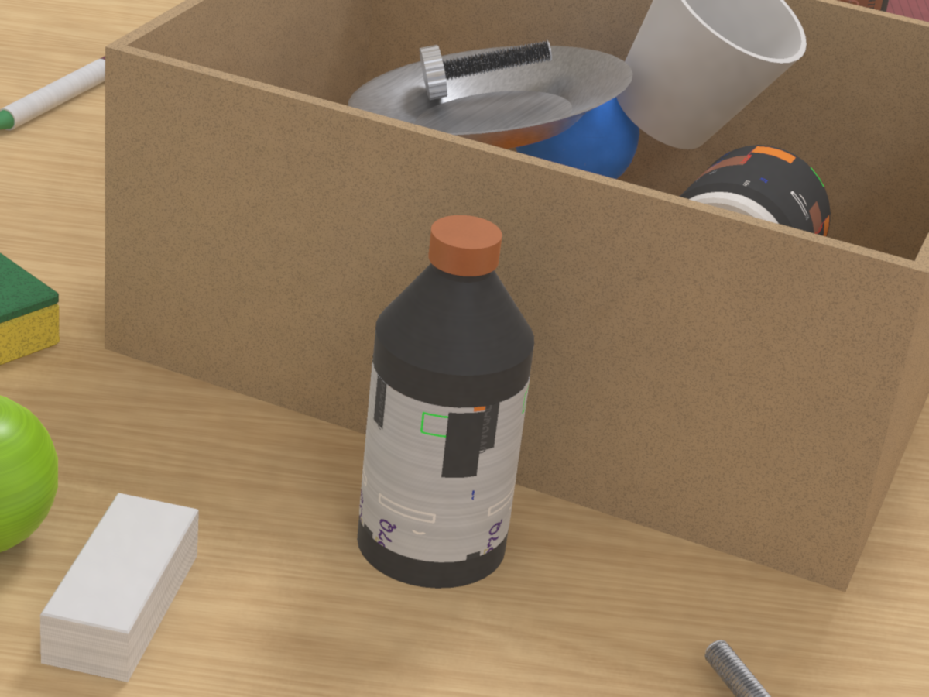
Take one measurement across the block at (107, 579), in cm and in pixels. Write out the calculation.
Actual size ≈ 4.5 cm
Edges: (74, 561), (166, 612)
Size in pixels = sqrt((166 - 74)^2 + (612 - 561)^2) = 105 px
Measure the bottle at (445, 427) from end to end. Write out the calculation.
Actual size ≈ 17.0 cm
Edges: (430, 587), (466, 215)
Size in pixels = sqrt((466 - 430)^2 + (587 - 215)^2) = 374 px
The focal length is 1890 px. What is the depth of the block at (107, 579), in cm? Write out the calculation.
Depth = focal length * actual size / size in pixels = 1890 * 4.5 / 105 = 81.0 cm
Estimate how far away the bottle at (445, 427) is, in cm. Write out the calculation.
Depth = focal length * actual size / size in pixels = 1890 * 17.0 / 374 = 85.9 cm
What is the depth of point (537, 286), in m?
0.869
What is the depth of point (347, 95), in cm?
117.9
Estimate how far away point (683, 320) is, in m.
0.846
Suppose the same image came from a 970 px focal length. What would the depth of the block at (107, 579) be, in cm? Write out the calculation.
Depth = focal length * actual size / size in pixels = 970 * 4.5 / 105 = 41.6 cm
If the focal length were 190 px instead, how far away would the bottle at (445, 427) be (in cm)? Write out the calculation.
Depth = focal length * actual size / size in pixels = 190 * 17.0 / 374 = 8.6 cm
